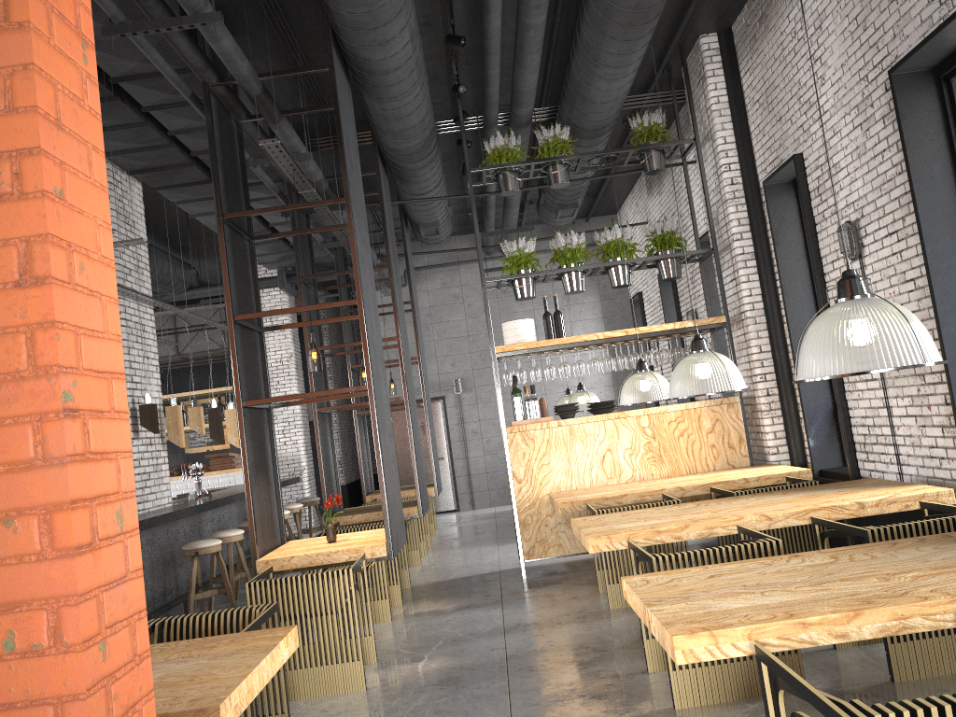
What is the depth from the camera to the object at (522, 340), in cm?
835.5
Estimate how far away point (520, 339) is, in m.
8.338
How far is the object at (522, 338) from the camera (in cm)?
835.8
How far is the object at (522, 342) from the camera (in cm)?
835.2
